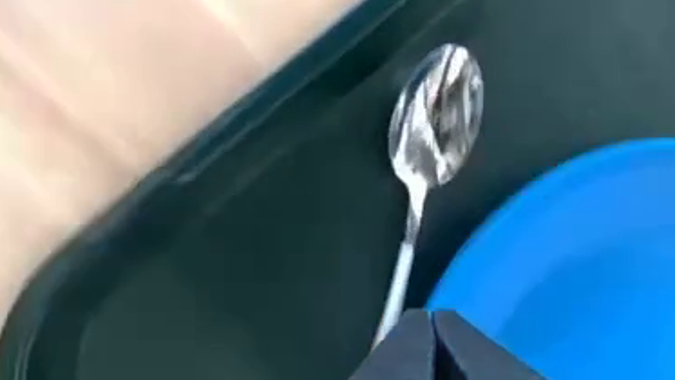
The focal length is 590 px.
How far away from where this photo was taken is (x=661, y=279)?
259mm

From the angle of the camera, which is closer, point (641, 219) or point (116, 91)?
point (116, 91)

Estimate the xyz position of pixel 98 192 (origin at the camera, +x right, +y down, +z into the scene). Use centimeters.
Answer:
(-8.6, 0.1, 21.8)

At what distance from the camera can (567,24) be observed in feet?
0.822

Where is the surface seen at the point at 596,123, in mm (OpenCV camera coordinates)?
(115, -29, 255)

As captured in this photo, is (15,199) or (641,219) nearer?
(15,199)

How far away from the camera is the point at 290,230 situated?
9.07 inches

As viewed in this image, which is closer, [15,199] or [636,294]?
[15,199]

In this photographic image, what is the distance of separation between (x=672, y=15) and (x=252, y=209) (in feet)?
0.675

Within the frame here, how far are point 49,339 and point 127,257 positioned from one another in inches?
1.48

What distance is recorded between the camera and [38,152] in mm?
214

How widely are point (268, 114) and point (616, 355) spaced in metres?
0.188

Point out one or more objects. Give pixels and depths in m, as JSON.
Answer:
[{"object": "spoon", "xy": [437, 109], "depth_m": 0.231}]

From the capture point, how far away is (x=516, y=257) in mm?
234

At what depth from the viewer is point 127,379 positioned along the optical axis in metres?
0.220

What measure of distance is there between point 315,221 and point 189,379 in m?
0.077

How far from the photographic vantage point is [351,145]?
234 millimetres

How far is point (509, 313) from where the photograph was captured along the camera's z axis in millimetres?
239
